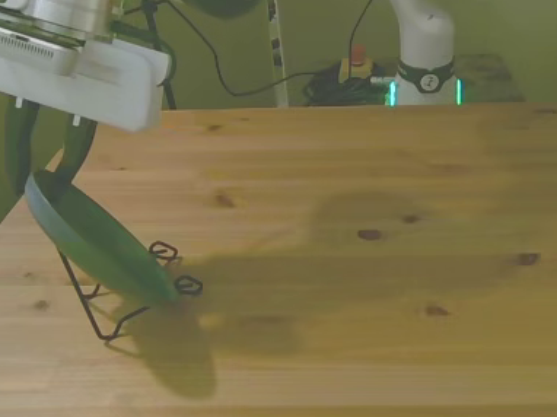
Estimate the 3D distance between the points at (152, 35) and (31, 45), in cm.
11.4
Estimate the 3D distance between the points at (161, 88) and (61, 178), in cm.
13.2
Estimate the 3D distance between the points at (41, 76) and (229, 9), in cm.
18.7
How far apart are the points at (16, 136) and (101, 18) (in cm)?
14.9
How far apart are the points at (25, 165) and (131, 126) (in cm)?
13.7
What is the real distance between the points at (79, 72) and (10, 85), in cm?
7.0
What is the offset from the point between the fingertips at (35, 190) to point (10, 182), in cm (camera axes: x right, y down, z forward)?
-1.9, -0.8, -1.0
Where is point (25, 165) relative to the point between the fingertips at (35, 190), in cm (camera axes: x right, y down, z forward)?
-1.3, -2.5, 0.5
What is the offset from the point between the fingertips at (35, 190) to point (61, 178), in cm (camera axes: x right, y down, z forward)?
3.5, -1.3, -1.7
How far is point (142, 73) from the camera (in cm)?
52.5
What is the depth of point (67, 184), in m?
0.569
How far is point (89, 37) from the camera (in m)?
0.525
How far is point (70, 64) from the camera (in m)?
0.533
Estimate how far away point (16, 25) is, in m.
0.522
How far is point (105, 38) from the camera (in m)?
0.531
